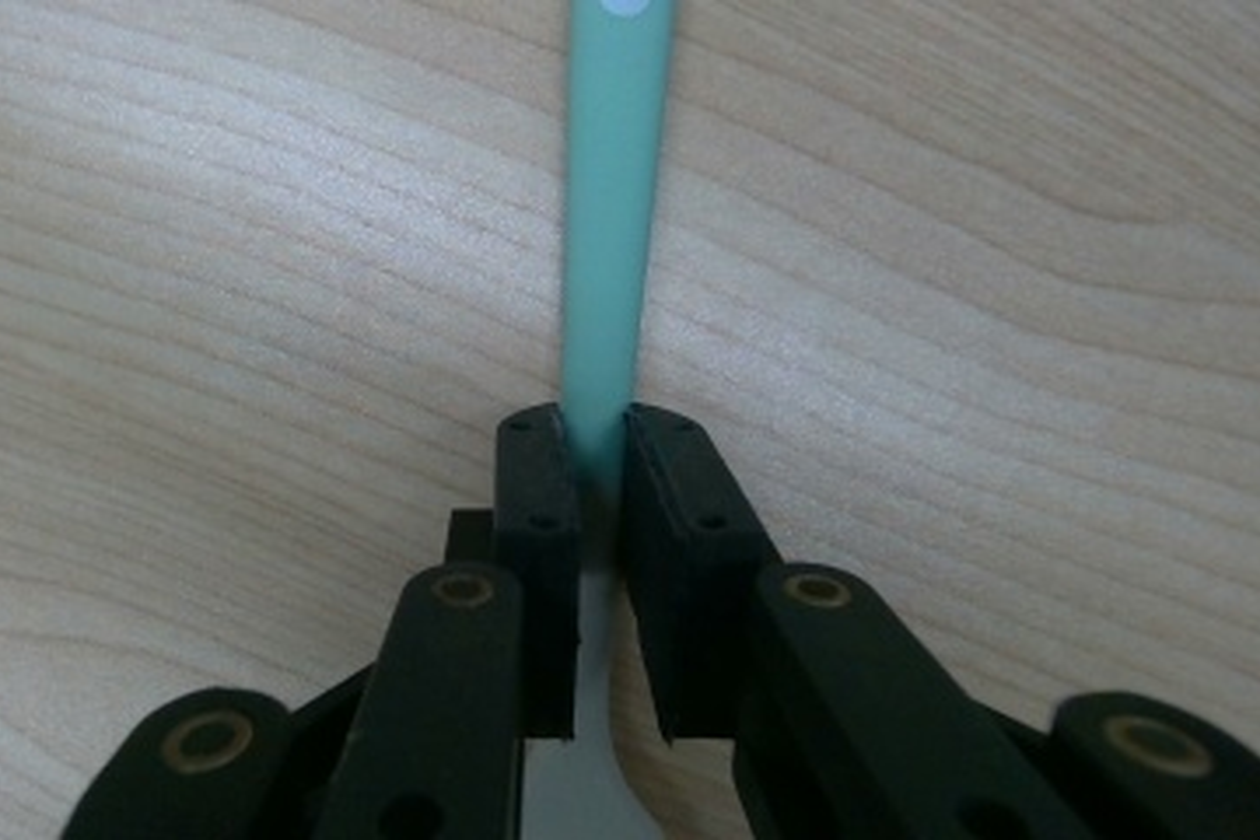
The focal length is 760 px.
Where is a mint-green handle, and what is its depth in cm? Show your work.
Location: (603, 323)
Endpoints: (564, 251), (645, 253)
Size in the image = sqrt((645 - 564)^2 + (253 - 251)^2) = 81 px
Physical size: about 1.1 cm
Distance = focal length * physical size / size in the image = 760 * 1.1 / 81 = 10.3 cm
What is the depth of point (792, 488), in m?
0.11
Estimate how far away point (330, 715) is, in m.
0.06
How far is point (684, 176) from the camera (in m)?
0.11
